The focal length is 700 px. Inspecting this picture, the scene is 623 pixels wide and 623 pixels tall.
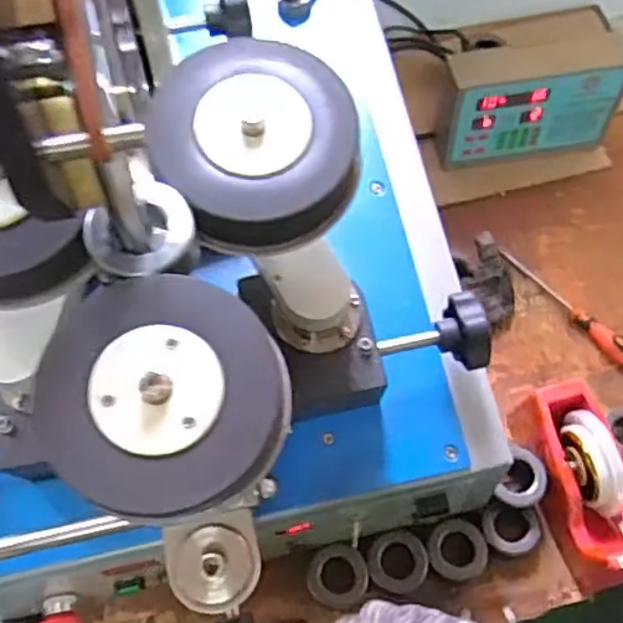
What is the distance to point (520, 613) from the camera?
713mm

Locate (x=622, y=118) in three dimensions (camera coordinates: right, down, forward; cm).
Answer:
(42.7, -26.5, 95.8)

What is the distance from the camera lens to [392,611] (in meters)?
0.373

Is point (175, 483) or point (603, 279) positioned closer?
point (175, 483)

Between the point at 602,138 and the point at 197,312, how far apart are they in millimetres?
745

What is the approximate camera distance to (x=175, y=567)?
0.457 m

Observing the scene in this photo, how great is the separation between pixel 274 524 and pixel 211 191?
334 millimetres

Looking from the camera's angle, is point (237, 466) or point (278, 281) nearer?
point (237, 466)

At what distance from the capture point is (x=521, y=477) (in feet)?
2.378

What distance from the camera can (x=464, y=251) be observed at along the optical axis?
888 mm

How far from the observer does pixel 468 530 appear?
717mm

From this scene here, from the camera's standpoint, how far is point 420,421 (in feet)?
2.013

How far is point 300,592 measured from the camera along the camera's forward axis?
697 mm

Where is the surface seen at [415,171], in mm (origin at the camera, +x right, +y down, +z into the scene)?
(103, -138, 696)

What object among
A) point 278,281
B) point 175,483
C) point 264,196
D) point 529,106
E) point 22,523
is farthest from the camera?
point 529,106

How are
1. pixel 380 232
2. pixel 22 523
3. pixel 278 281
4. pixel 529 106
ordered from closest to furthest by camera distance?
pixel 278 281, pixel 22 523, pixel 380 232, pixel 529 106

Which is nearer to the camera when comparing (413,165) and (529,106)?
(413,165)

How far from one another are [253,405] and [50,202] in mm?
148

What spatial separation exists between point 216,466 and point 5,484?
305 mm

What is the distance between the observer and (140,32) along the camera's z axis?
0.575 metres

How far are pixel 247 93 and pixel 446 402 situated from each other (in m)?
0.321

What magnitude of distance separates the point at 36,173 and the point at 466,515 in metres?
0.560

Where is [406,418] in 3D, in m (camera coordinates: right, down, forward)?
(0.084, 0.095, 0.614)
